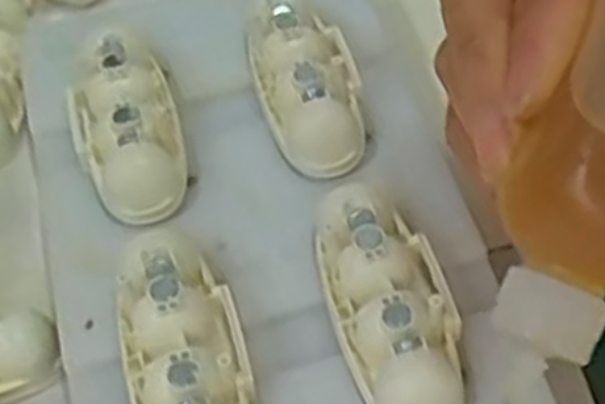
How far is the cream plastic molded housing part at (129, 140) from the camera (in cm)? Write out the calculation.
Endpoints: (106, 29), (149, 226)
Physical span ≈ 5.1 cm
Span in pixels = sqrt((149 - 106)^2 + (226 - 29)^2) = 202 px
Focal length ≈ 1050 px
Distance = focal length * physical span / span in pixels = 1050 * 5.1 / 202 = 26.5 cm
